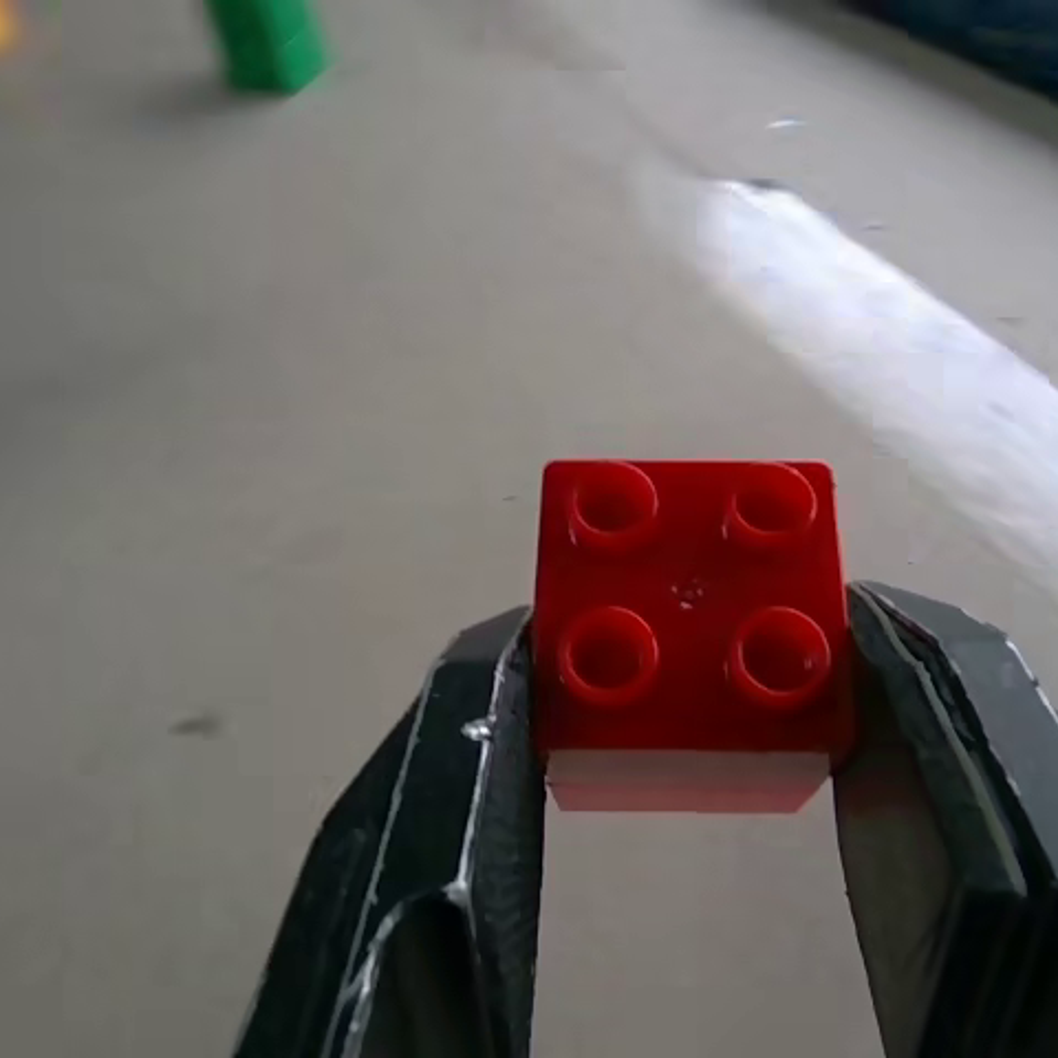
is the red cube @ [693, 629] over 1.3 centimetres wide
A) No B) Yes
B
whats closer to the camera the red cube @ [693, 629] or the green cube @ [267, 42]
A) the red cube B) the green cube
A
